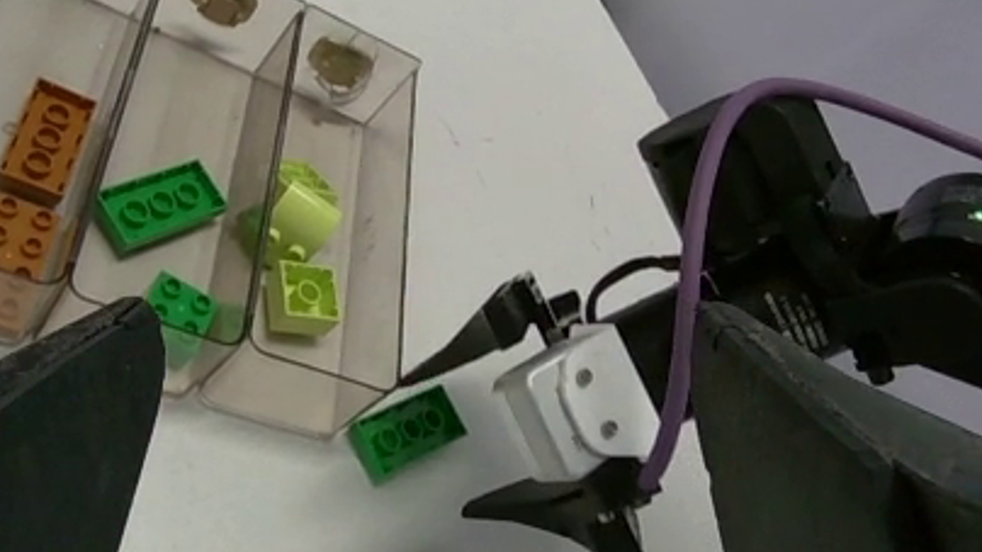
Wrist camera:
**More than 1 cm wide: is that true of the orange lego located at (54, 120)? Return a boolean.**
true

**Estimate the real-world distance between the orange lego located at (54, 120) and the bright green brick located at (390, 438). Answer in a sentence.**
The distance of the orange lego located at (54, 120) from the bright green brick located at (390, 438) is about 23.4 cm.

